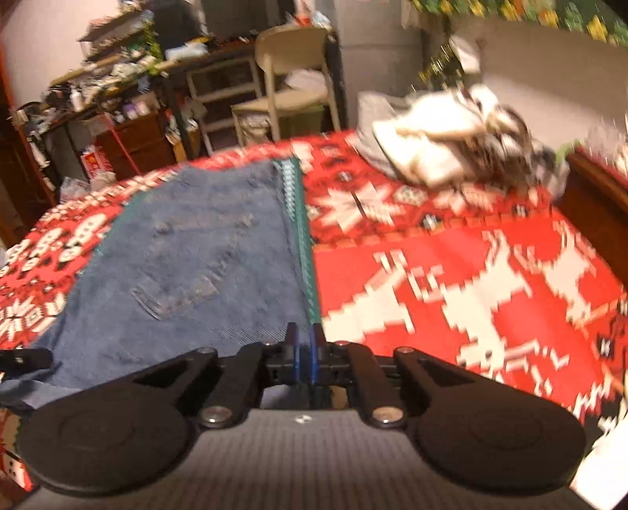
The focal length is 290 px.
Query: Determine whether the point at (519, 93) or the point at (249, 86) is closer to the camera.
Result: The point at (519, 93)
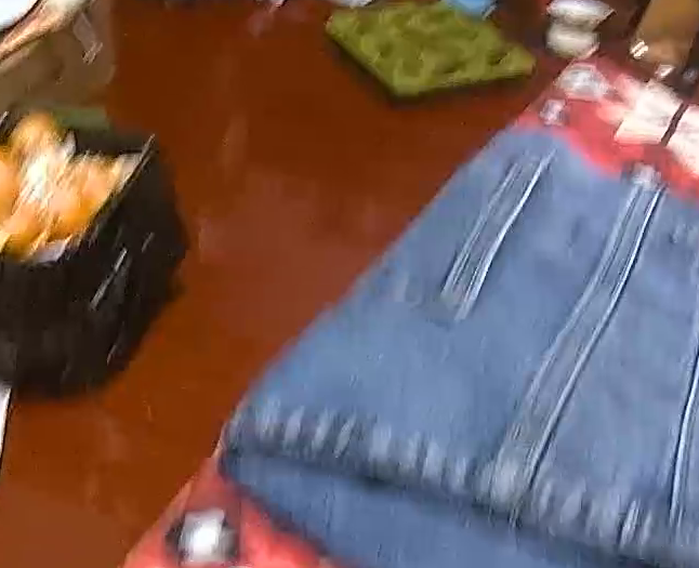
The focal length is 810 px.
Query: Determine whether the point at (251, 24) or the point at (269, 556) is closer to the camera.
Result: The point at (269, 556)
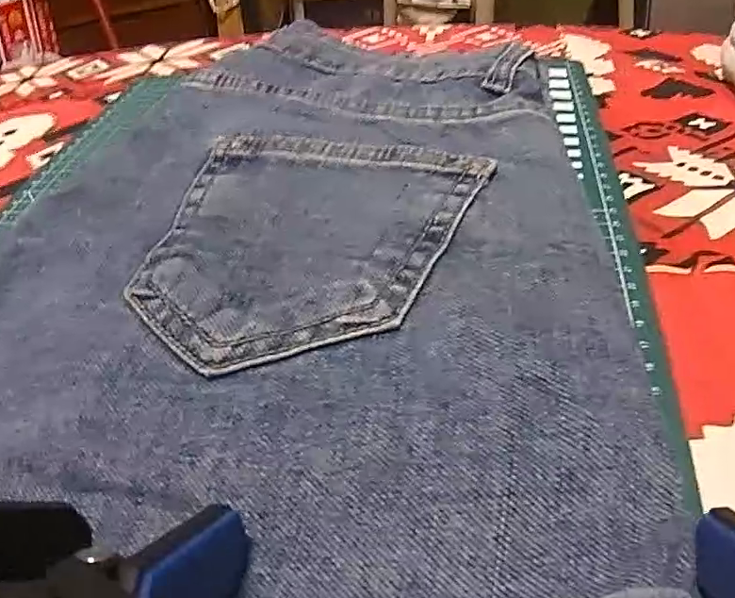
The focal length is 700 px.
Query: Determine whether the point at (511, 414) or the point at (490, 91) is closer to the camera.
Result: The point at (511, 414)
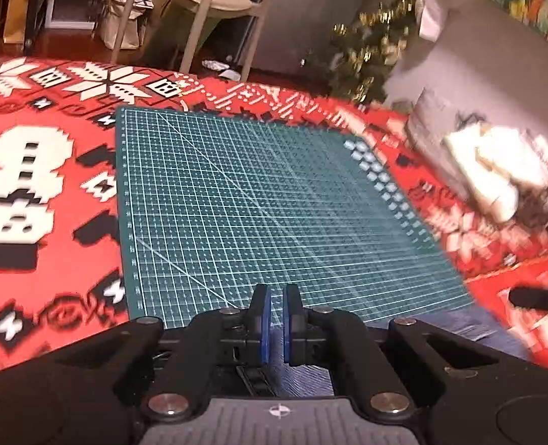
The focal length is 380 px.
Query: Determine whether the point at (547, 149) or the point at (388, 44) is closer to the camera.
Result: The point at (547, 149)
